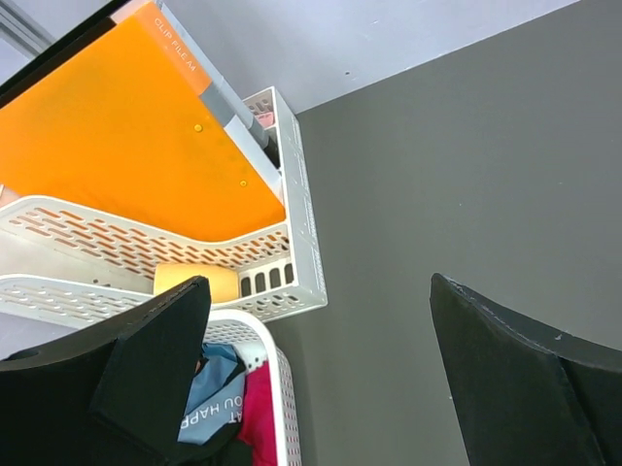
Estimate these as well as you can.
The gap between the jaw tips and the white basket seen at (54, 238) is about 40.2 cm.
